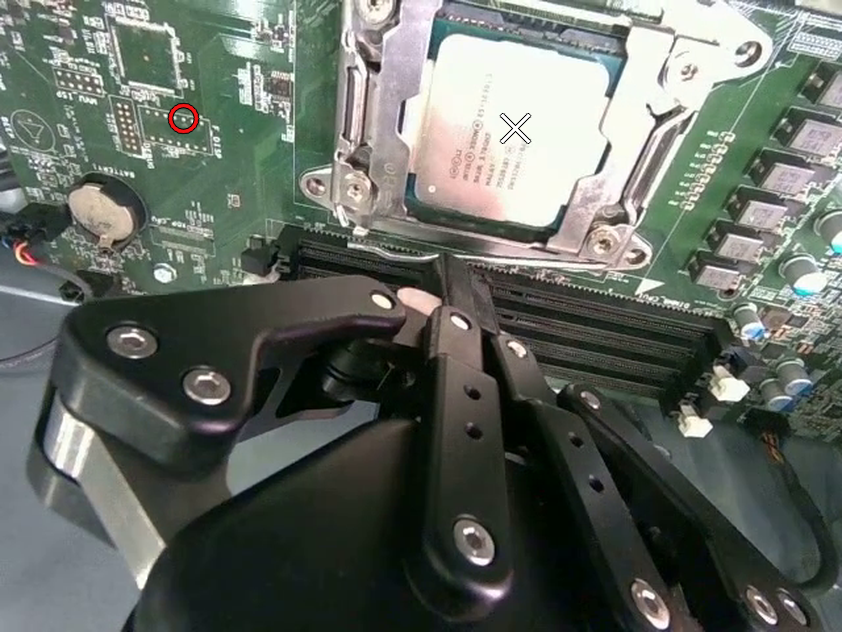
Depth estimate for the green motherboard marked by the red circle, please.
142 millimetres
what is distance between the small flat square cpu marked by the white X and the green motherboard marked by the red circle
90 millimetres
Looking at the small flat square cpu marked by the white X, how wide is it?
46 millimetres
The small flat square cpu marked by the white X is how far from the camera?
124 millimetres
